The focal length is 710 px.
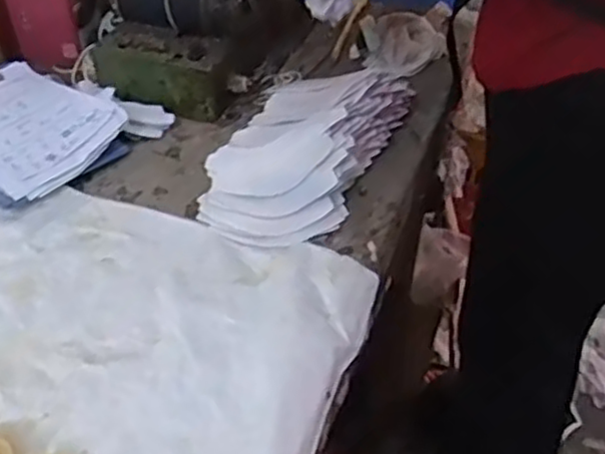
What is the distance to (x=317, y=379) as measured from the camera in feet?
1.716

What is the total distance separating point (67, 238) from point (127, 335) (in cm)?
13.0

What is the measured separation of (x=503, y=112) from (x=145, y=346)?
43.5 centimetres

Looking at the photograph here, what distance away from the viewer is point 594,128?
2.255 ft

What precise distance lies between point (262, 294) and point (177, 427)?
0.413ft

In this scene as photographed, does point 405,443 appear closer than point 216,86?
No

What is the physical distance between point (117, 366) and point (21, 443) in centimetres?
8.5

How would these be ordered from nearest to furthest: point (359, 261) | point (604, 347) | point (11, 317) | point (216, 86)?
point (11, 317) → point (359, 261) → point (216, 86) → point (604, 347)

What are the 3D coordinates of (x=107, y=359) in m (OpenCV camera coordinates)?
(-0.147, 0.099, 0.532)

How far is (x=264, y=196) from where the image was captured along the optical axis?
62.4 centimetres

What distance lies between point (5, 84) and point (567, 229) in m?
0.638

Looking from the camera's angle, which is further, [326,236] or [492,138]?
[492,138]

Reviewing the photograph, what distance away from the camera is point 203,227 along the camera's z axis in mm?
636

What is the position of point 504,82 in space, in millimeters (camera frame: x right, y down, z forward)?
(203, -147, 733)

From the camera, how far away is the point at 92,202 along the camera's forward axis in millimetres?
661

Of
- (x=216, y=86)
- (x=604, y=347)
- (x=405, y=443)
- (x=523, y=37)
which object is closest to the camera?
(x=523, y=37)

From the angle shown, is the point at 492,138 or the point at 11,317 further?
the point at 492,138

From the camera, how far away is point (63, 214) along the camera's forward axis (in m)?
0.644

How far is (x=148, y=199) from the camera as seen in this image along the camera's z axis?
0.670m

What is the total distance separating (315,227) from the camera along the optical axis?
62.1 centimetres

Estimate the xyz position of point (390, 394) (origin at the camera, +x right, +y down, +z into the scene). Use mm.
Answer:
(130, 251, 1121)

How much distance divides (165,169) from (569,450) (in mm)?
916

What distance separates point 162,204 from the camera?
0.667 metres
